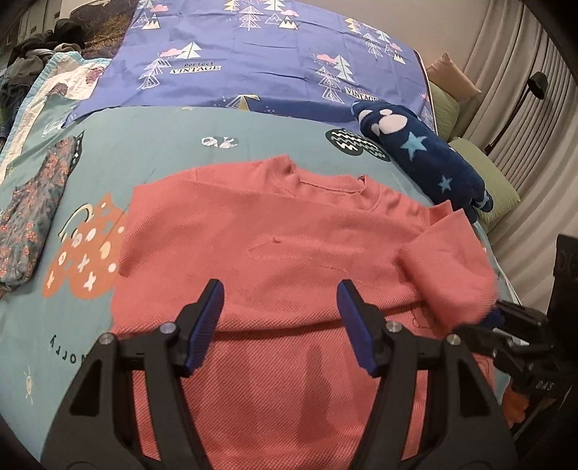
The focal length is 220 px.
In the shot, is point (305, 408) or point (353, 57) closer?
point (305, 408)

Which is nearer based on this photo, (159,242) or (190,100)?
(159,242)

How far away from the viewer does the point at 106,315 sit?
0.117m

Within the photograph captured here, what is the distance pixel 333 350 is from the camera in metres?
0.132

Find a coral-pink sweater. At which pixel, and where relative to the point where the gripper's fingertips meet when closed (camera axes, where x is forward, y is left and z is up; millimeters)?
[275,239], offset (51, 3, 27)

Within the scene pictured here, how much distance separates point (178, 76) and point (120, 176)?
49.7cm

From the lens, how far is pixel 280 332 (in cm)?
13.5

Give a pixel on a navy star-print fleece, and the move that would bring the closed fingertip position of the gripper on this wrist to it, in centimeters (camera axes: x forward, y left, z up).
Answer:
(426, 159), offset (17.4, -25.2, 15.3)

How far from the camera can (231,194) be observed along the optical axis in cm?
20.0

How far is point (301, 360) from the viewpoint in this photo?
0.406 ft

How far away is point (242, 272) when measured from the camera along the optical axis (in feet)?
0.513

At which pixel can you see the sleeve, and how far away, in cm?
[448,268], 16.1 cm

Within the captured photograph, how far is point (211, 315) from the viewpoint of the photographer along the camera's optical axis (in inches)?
3.50

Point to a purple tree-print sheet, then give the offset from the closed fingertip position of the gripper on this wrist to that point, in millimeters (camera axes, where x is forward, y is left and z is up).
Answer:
(253, 62), offset (447, 84, 585)

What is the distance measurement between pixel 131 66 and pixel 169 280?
2.752ft

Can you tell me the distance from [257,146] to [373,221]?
17.1 cm

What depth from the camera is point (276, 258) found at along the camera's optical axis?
0.559 feet

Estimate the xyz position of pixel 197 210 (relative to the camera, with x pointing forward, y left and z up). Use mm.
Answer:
(180, 70, 16)

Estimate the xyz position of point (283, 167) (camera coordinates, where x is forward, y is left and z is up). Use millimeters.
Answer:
(237, -5, 68)

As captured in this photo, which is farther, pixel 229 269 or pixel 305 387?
pixel 229 269

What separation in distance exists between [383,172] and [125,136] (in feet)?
1.401

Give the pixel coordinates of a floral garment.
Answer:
(33, 213)
